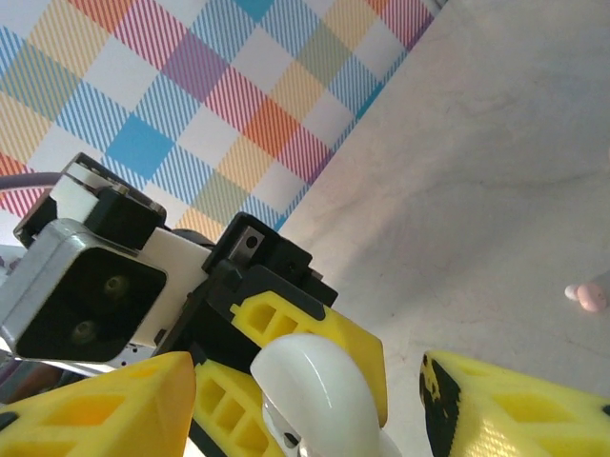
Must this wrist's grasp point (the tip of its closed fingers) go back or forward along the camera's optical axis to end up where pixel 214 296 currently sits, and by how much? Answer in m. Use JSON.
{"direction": "forward", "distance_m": 0.059}

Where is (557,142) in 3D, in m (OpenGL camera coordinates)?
(0.257, 0.088, -0.372)

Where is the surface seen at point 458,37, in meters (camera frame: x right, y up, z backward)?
(0.262, 0.319, -0.615)

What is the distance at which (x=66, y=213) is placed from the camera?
140mm

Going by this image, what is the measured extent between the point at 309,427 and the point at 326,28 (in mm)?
764

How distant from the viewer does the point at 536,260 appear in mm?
327

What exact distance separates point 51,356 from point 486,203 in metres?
0.40

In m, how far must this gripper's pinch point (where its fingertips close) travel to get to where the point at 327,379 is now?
0.006

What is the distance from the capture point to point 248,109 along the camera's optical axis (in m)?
0.72

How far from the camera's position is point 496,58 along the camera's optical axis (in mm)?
512

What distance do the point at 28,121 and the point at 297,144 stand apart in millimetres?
471

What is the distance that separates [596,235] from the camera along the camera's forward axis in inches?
11.81

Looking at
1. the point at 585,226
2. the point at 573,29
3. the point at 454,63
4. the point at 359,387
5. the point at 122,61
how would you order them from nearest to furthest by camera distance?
the point at 359,387 → the point at 585,226 → the point at 573,29 → the point at 454,63 → the point at 122,61

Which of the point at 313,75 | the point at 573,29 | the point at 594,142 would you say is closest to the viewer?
the point at 594,142

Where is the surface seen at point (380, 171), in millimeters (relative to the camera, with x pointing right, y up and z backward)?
(126, 91, -588)

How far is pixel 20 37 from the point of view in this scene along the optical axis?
573 millimetres

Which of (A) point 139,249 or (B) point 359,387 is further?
(A) point 139,249

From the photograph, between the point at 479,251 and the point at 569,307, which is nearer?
the point at 569,307

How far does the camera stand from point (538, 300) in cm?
30.8

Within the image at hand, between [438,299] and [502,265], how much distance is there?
0.230 feet

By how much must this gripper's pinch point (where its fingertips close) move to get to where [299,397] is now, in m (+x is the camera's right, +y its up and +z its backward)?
(-0.002, -0.008, -0.003)

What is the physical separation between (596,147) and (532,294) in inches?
5.98

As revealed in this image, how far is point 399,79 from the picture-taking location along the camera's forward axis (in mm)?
696

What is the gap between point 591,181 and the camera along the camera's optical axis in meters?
0.33

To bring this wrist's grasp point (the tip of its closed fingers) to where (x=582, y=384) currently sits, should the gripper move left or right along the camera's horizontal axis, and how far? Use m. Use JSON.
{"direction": "right", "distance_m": 0.195}

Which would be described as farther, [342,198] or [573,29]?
[342,198]

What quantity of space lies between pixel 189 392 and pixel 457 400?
2.36 inches
